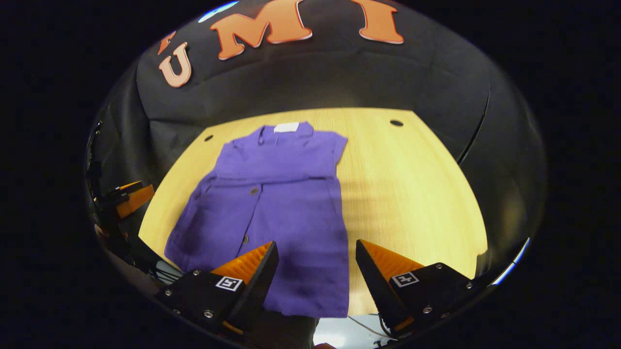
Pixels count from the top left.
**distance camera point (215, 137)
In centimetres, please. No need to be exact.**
Point (215, 137) sits about 58 cm away.

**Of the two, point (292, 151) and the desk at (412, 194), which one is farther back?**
Point (292, 151) sits farther back.

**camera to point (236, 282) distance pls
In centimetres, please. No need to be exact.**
I'd say 7 cm.

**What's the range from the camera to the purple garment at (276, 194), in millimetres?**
307 mm from the camera.

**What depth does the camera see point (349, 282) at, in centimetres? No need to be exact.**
About 18 cm from the camera.

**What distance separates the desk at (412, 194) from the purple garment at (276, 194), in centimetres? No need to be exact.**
About 28 cm apart.

